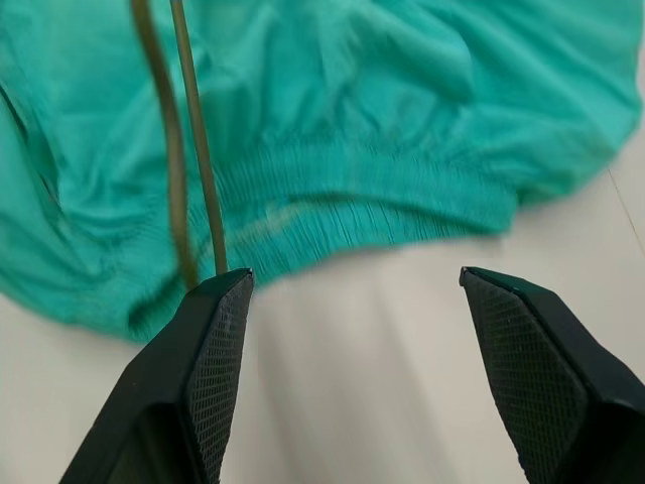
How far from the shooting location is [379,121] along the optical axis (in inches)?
8.06

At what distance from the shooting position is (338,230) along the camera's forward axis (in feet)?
0.668

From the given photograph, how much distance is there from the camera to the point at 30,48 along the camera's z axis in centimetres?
16.7

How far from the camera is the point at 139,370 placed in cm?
6.2

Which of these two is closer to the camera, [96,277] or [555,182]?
[96,277]

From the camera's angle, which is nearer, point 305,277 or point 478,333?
point 478,333

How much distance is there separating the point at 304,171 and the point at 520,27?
0.188 m

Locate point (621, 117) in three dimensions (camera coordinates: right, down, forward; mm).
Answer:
(196, -81, 256)

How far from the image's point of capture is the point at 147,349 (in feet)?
0.218

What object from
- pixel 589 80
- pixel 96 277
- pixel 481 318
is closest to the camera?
pixel 481 318

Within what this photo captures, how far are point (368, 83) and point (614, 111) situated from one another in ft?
0.568

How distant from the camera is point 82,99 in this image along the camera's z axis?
165mm

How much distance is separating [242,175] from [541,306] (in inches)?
5.59

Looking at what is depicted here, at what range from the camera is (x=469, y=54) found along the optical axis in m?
0.230

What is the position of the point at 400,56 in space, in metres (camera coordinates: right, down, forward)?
(0.043, -0.099, 0.212)

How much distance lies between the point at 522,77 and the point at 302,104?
138 mm

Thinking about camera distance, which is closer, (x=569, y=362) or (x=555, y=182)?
(x=569, y=362)

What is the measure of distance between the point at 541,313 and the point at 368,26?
179 mm

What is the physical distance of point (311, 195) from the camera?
0.197 metres

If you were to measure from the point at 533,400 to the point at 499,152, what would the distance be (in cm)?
17.8

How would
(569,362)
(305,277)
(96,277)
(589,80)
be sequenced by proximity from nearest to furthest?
(569,362)
(96,277)
(305,277)
(589,80)

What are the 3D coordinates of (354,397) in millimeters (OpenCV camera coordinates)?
(17, 77, 196)

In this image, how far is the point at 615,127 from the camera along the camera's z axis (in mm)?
249
